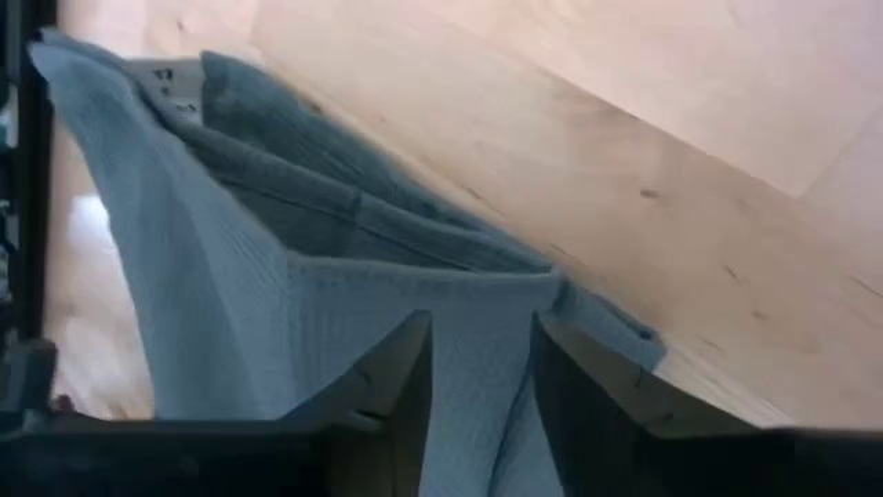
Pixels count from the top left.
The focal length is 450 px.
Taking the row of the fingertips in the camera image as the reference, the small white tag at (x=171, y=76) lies above it.
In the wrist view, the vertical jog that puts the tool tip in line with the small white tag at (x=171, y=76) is 6.0 cm up.
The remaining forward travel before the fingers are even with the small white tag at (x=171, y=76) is 12.3 cm.
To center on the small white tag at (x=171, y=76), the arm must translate left.
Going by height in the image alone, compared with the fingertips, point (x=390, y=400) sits lower.
